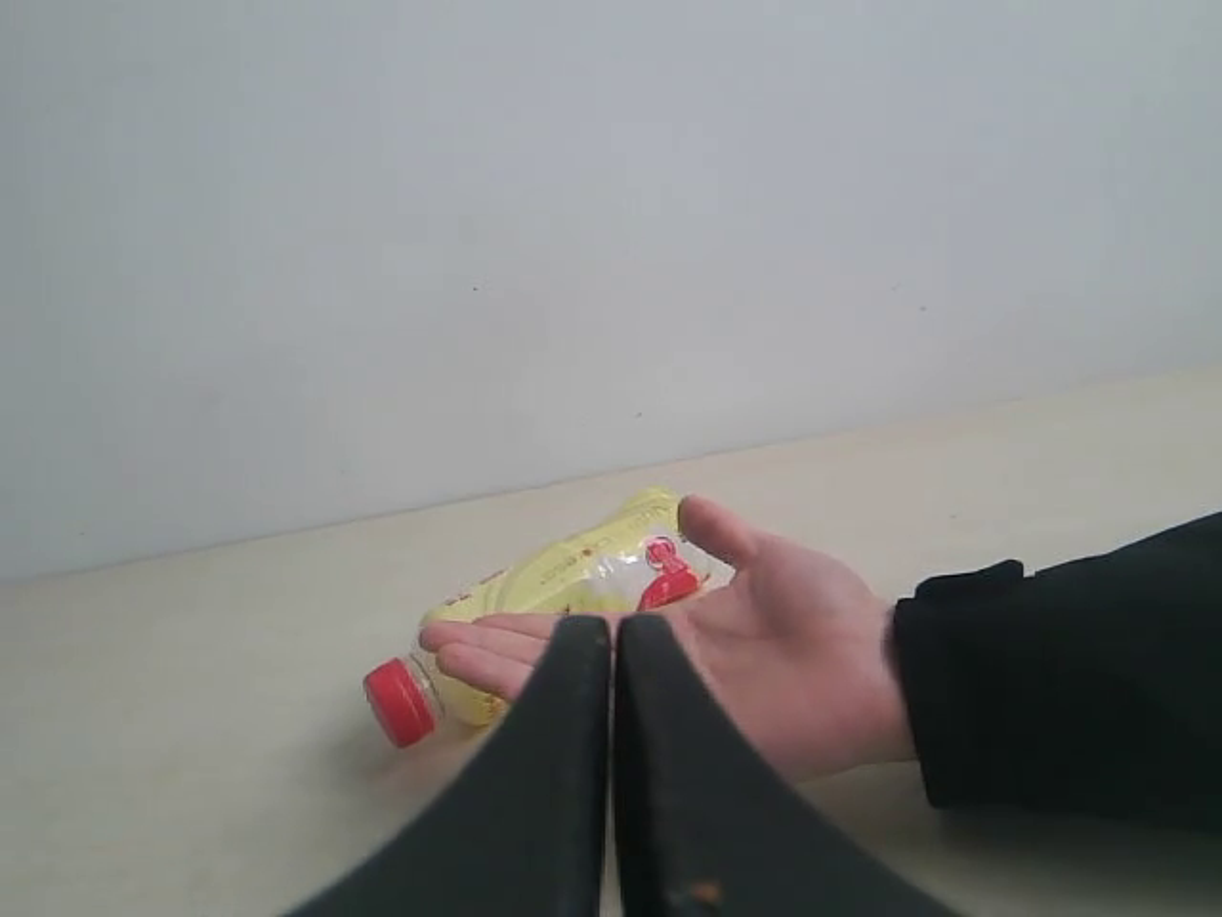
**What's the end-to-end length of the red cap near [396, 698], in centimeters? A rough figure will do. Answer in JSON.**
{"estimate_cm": 4}

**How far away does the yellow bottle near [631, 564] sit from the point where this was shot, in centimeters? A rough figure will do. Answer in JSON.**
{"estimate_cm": 48}

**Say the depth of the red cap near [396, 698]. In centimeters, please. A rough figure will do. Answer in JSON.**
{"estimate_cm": 43}

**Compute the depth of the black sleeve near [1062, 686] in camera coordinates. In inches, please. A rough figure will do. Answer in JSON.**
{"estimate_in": 10}

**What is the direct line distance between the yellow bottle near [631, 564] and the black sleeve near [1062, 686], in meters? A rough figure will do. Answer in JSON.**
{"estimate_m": 0.25}

